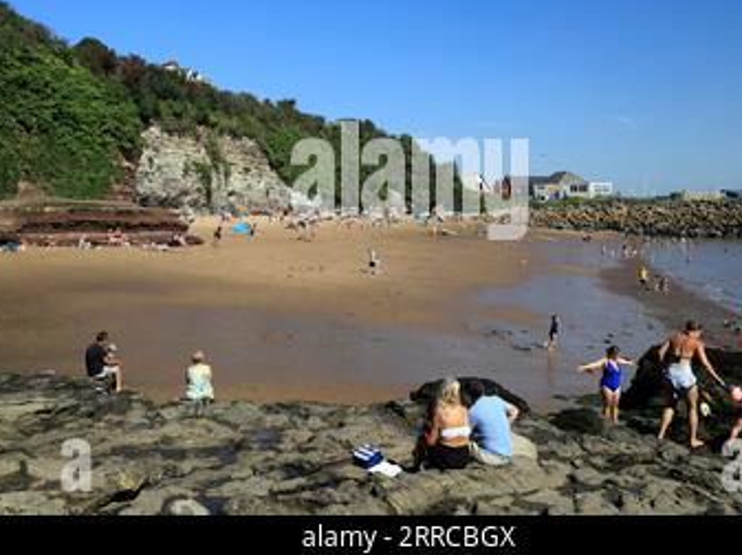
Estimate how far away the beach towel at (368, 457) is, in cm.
802.3
